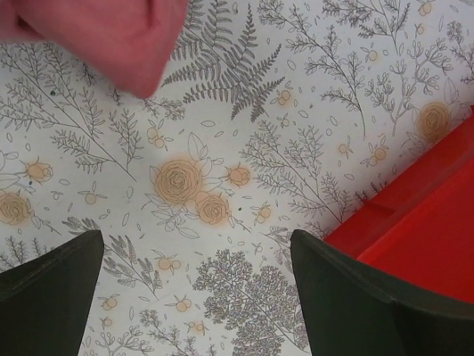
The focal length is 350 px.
Q: Does the TCP fall short of the cloth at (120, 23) after 5.8 cm along its heading?
(A) No
(B) Yes
A: B
Q: In a straight line, how far is the red tray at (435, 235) from the fingertips?
(A) 7.3 cm
(B) 15.8 cm
(C) 34.2 cm
A: C
Q: Side of the cloth with respect to the end effector: left or right?
(A) left
(B) right
A: A
